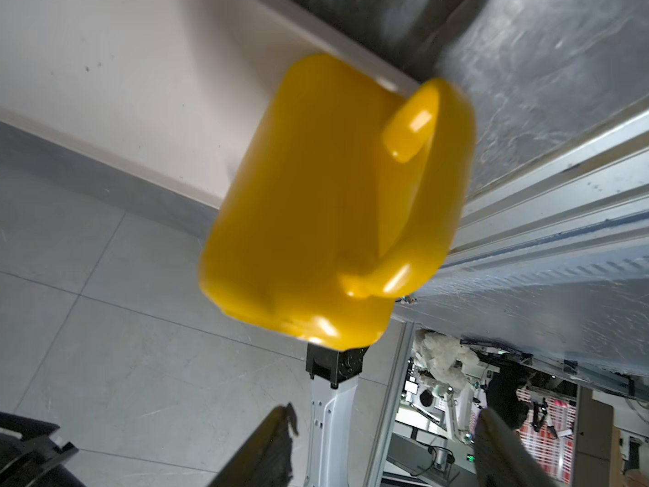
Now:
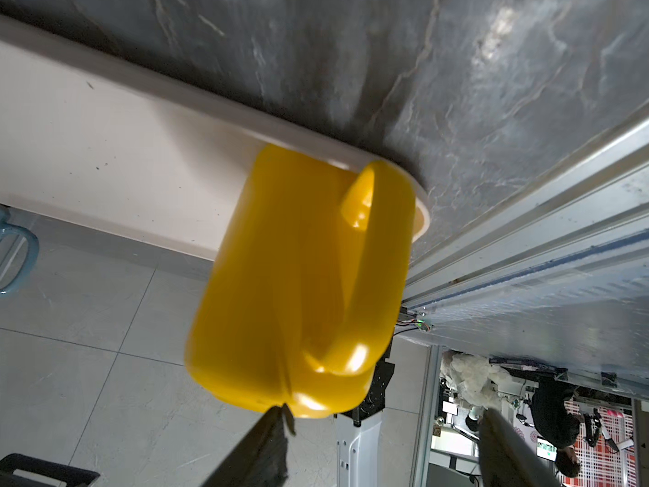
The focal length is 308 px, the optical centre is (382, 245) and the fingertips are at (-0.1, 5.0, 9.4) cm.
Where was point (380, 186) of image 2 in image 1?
[445, 104]
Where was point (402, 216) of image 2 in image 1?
[467, 137]
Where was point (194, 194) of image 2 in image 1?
[198, 117]
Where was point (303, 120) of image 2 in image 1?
[352, 30]
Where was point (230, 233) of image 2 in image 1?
[258, 144]
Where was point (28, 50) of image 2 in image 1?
out of view
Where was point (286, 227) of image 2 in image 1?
[325, 144]
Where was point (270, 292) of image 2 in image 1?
[305, 208]
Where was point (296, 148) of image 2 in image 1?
[345, 58]
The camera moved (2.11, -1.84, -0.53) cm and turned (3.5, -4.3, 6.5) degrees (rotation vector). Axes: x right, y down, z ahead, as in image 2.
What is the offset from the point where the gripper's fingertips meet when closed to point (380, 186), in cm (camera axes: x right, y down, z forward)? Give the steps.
Match in image 1: (445, 104)
Lens distortion: small
With the camera's turn undone = (445, 104) rotated by (-3.5, 4.3, -6.5) degrees = (452, 117)
Disparity in x = 452 - 380 = 72 px
Pixels from centre = 452 - 382 = 70 px
Depth = (focal length * move right - pixels from centre * move ahead) / disparity = (308 * 2.11 - 70 * (-0.53)) / 72 = (649.88 - (-37.1)) / 72 = 686.98 / 72 = 9.5 cm
Right of the camera = (x - centre x) * depth / focal length = (380 - 382) * 9.5 / 308 = -0.1 cm
Down from the camera = (y - centre y) * depth / focal length = (186 - 245) * 9.5 / 308 = -1.8 cm
Offset = (right, down, depth) - fingertips = (-0.1, -1.8, 9.5) - (-0.1, 5.0, 9.4) = (0.0, -6.8, 0.1) cm
Between the fingers? no
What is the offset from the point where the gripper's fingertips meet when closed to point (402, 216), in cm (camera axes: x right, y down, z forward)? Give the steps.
Match in image 1: (467, 137)
Lens distortion: small
With the camera's turn undone = (467, 137) rotated by (-3.5, 4.3, -6.5) degrees = (478, 145)
Disparity in x = 478 - 402 = 76 px
Pixels from centre = 478 - 382 = 96 px
Depth = (focal length * move right - pixels from centre * move ahead) / disparity = (308 * 2.11 - 96 * (-0.53)) / 76 = (649.88 - (-50.88)) / 76 = 700.76 / 76 = 9.2 cm
Right of the camera = (x - centre x) * depth / focal length = (402 - 382) * 9.2 / 308 = 0.6 cm
Down from the camera = (y - centre y) * depth / focal length = (216 - 245) * 9.2 / 308 = -0.9 cm
Offset = (right, down, depth) - fingertips = (0.6, -0.9, 9.2) - (-0.1, 5.0, 9.4) = (0.7, -5.9, -0.2) cm
Between the fingers? no
